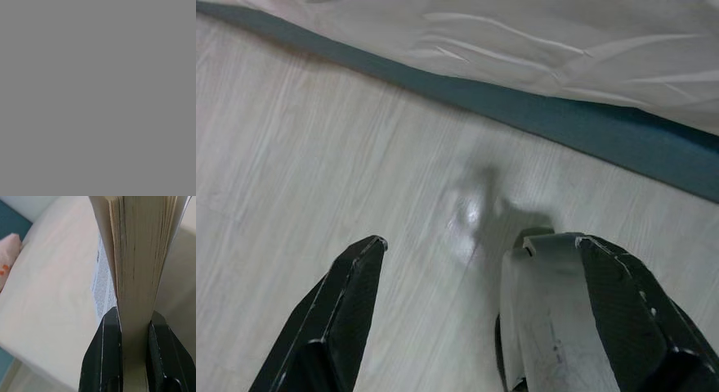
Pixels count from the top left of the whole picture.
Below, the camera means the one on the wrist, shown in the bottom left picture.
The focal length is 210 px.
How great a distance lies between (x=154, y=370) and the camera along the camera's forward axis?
70 millimetres

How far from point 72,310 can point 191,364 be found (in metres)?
0.301

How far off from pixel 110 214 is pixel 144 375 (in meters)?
0.064

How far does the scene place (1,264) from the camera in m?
1.118

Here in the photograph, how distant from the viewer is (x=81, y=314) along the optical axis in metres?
0.326

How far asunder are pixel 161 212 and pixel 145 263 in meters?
0.020

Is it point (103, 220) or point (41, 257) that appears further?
point (41, 257)

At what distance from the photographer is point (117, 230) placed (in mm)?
72

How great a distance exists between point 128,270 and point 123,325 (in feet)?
0.071

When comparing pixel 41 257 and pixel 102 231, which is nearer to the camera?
pixel 102 231

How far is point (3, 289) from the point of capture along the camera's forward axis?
1056mm

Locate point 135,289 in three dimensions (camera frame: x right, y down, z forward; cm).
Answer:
(1.4, -0.2, 7.6)

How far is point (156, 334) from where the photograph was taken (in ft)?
0.246

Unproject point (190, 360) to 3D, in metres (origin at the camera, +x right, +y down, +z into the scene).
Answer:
(0.031, 0.023, 0.068)

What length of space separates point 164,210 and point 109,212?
0.80 inches

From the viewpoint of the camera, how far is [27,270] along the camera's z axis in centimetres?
86.2

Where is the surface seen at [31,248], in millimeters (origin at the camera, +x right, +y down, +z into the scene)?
(-318, -218, 1003)

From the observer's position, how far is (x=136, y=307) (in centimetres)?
7.8

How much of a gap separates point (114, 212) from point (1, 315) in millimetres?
859

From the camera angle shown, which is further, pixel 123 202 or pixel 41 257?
pixel 41 257

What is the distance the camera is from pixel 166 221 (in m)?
0.073
